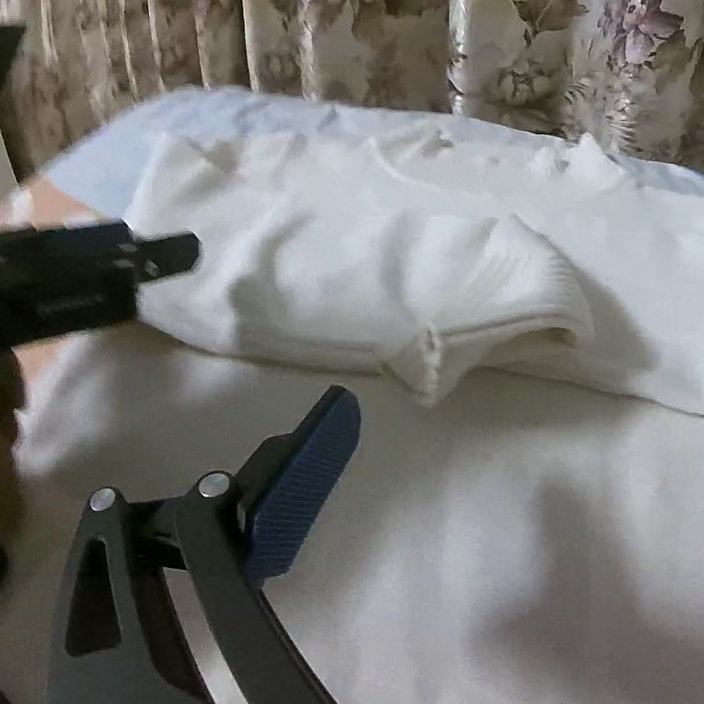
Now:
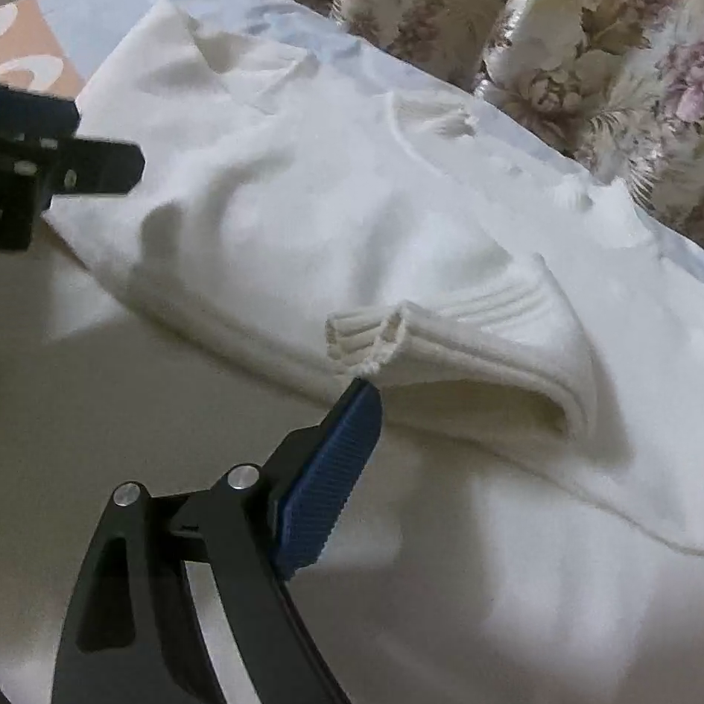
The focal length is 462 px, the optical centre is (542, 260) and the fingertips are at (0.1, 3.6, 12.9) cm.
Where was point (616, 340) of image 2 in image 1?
[612, 265]
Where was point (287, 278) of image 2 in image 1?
[336, 298]
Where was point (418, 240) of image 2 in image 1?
[426, 242]
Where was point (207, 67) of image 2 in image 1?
[221, 171]
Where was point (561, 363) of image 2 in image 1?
[563, 301]
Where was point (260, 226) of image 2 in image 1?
[304, 270]
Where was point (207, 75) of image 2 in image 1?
[224, 177]
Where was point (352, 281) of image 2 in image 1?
[384, 285]
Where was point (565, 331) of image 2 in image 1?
[562, 274]
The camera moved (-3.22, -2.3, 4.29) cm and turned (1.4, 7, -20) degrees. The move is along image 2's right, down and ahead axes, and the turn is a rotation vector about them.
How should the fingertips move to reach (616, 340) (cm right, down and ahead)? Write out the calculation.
In image 1: (612, 265)
Lens distortion: small
With the camera's turn undone = (612, 265) rotated by (-1.4, -7, 20) degrees = (548, 290)
Shift in x = 548 - 616 = -68 px
Pixels from centre = 548 - 542 = 6 px
Depth = (focal length · move right - pixels from centre · move ahead) / shift = (462 · (-3.22) - 6 · 4.29) / (-68) = (-1487.64 - 25.74) / (-68) = -1513.38 / (-68) = 22.3 cm
Right of the camera ≈ 3.7 cm
Down from the camera ≈ 4.0 cm
From the fingertips = (right, down, depth) - fingertips = (3.7, 4.0, 22.3) - (0.1, 3.6, 12.9) = (3.6, 0.4, 9.4) cm
Between the fingers? no
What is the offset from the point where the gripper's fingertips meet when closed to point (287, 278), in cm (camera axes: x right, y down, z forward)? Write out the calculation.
In image 1: (336, 298)
Lens distortion: too large to triangulate
Estimated depth ≈ 14.9 cm
Right of the camera ≈ -9.3 cm
Down from the camera ≈ 0.6 cm
From the fingertips = (right, down, depth) - fingertips = (-9.3, 0.6, 14.9) - (0.1, 3.6, 12.9) = (-9.4, -3.0, 2.0) cm
Between the fingers? no
